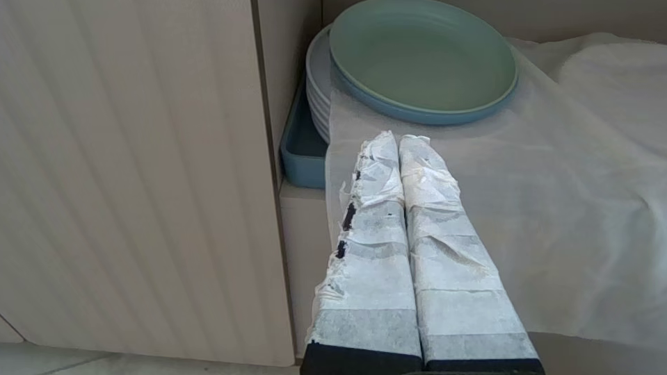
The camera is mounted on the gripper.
Check: the green plate located at (421, 53) nearer than 20 centimetres to camera? Write 1 for yes and 0 for no.
Answer:
0
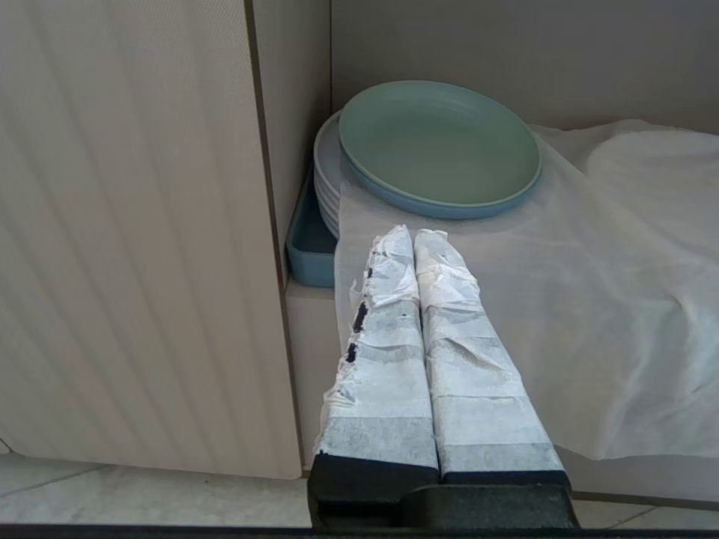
Check: point (147, 501) nearer than 30 centimetres to camera? Write 1 for yes and 0 for no.
Answer:
0
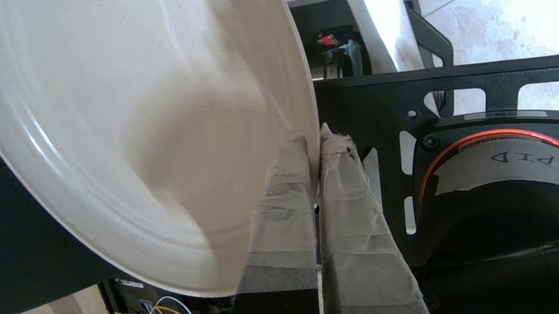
Check: the plate located at (115, 112) nearer than 10 centimetres to camera? Write 1 for yes and 0 for no.
Answer:
0
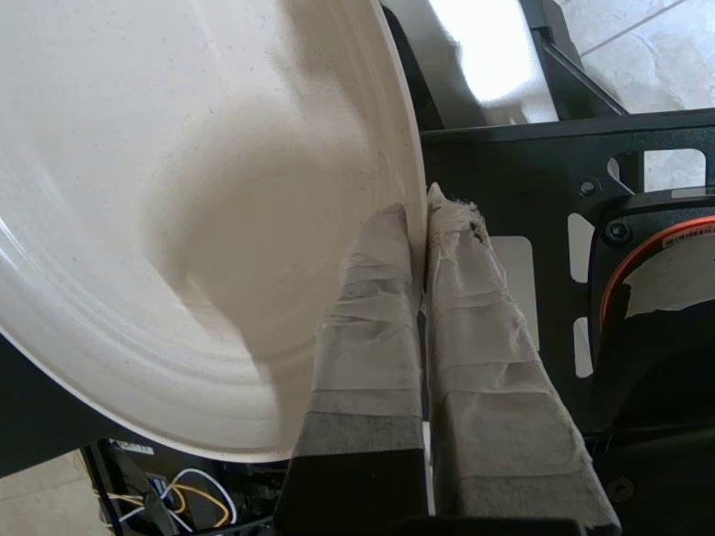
Check: point (671, 74) nearer than 100 centimetres to camera? Write 1 for yes and 0 for no.
Answer:
1
